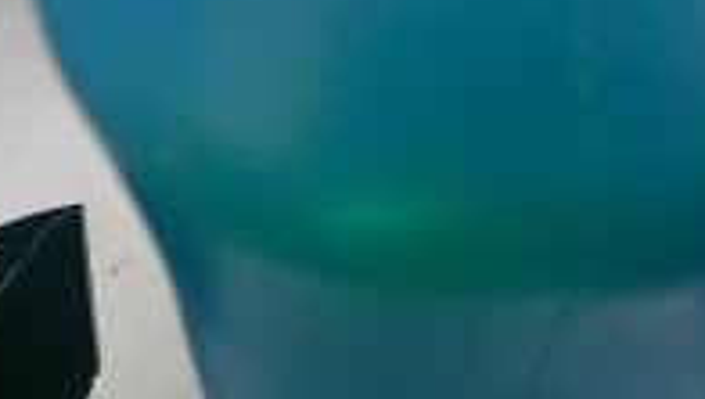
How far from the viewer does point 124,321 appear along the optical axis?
223mm

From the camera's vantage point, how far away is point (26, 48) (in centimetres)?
33.6

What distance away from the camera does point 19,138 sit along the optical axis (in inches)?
11.36

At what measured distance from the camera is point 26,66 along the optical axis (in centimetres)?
32.6
